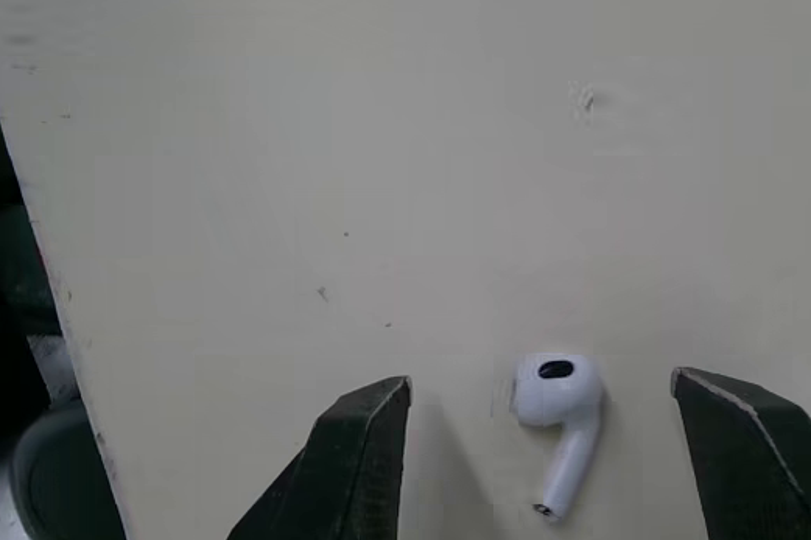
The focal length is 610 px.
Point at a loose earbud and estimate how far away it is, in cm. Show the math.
Pixel: (553, 406)
Edge pixels: (558, 354), (558, 522)
Size in the image = 522 - 354 = 168 px
True size ≈ 3.0 cm
Depth = focal length × true size / size in the image = 610 × 3.0 / 168 = 10.9 cm
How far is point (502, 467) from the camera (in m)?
0.11
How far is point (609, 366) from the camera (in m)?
0.12
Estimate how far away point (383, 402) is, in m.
0.09
